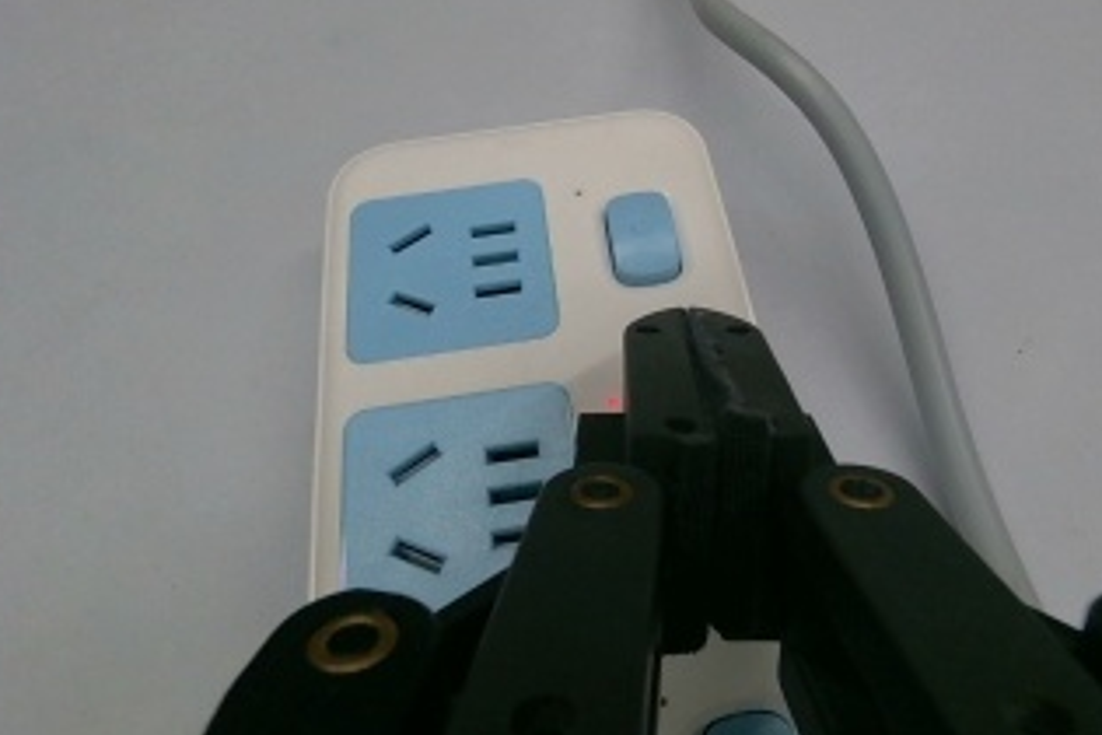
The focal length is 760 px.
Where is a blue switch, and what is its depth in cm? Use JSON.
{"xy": [641, 218], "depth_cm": 13.0}
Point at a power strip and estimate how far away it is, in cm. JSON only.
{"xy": [523, 236], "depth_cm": 13.0}
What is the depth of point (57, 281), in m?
0.17
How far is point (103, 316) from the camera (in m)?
0.16
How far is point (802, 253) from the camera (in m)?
0.16
